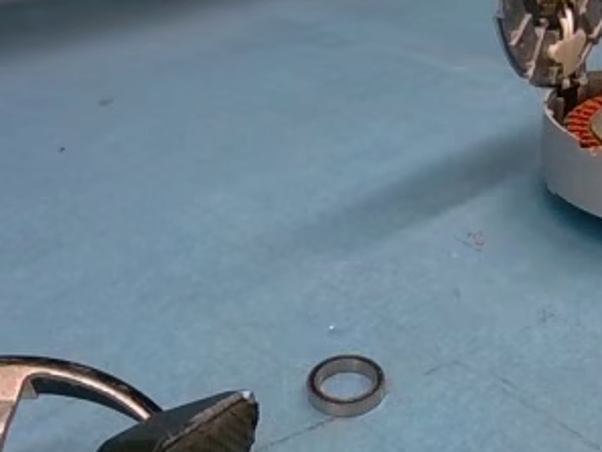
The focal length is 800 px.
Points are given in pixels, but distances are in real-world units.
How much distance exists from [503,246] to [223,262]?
0.093 m

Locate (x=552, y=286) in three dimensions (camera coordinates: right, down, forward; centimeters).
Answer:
(7.8, 1.9, 24.0)

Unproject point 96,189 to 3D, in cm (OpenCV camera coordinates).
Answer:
(-7.7, -1.3, 32.8)

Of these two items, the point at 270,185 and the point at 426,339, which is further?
the point at 270,185

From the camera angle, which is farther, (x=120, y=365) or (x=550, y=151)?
(x=550, y=151)

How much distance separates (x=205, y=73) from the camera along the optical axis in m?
0.421

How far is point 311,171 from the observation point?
0.323 meters

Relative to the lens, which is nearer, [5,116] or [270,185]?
[270,185]

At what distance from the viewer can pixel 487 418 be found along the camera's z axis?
19.4cm

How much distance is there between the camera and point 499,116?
0.360 metres

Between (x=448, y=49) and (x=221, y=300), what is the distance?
24.1 cm

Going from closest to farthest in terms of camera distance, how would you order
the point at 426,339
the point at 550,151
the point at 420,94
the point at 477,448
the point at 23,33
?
the point at 477,448, the point at 426,339, the point at 550,151, the point at 420,94, the point at 23,33

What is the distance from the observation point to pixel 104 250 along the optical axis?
0.290 metres

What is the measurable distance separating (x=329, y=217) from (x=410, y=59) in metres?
0.166

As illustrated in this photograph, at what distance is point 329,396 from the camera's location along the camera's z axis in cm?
20.2

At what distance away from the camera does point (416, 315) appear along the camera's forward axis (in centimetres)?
23.3

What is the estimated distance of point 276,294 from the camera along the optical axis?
248mm

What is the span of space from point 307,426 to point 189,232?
4.41 inches

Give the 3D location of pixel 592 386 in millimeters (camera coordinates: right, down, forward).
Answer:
(77, 42, 201)

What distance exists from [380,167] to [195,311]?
111 mm

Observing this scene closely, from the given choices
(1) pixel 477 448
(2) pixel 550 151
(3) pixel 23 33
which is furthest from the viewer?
(3) pixel 23 33

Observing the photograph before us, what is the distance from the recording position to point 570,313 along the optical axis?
0.227 m

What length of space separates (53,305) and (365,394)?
116 millimetres
